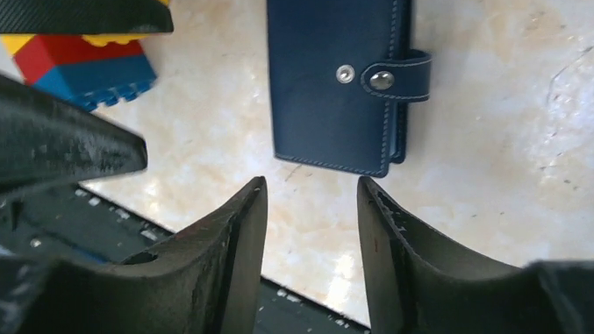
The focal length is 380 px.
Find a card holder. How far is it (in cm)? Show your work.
Position in the image: (348, 74)
Endpoints: (269, 75), (430, 66)
Apparent span = sqrt((430 - 269)^2 + (75 - 66)^2) = 161 px
Physical span ≈ 8.6 cm
Distance from the camera = focal length * physical span / apparent span = 380 * 8.6 / 161 = 20.3 cm
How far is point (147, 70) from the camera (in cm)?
25.8
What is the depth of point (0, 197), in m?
0.102
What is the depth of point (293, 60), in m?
0.203
